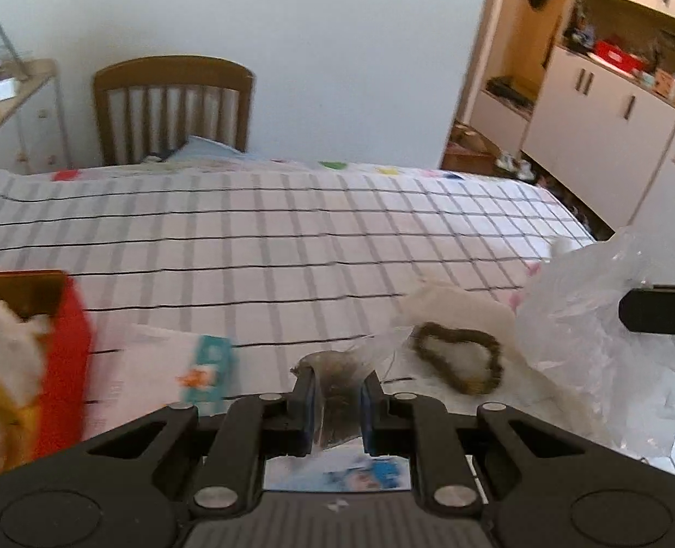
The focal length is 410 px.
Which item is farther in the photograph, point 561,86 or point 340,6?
point 561,86

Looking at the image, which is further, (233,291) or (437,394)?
(233,291)

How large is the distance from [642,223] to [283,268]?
2.103m

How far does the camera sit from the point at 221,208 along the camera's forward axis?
1.477 ft

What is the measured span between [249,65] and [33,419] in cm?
107.6

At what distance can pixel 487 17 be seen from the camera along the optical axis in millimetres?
2444

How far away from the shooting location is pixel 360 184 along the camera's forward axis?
53.7 cm

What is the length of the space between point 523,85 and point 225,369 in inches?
120.90

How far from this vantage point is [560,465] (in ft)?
0.204

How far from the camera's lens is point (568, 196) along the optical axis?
2243mm

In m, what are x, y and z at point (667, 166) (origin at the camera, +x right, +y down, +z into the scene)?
(1.636, -0.540, 1.481)

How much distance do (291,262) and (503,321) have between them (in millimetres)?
207

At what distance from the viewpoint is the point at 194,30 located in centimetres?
90.8

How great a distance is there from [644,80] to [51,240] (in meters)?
2.474

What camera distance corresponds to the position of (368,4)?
0.987m

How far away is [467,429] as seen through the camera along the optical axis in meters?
0.088

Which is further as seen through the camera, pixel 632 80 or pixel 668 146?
pixel 632 80

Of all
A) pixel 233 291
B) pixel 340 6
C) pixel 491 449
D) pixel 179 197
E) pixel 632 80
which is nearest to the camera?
pixel 491 449

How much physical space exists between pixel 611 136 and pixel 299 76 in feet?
5.818

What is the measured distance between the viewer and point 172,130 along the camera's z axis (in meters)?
1.034

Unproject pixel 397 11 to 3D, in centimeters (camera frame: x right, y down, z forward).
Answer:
(17.7, -77.8, 102.0)

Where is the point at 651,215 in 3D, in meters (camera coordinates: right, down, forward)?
(1.608, -0.308, 1.621)

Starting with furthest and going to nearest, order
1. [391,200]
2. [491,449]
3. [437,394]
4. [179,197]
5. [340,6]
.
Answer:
[340,6] → [391,200] → [179,197] → [437,394] → [491,449]
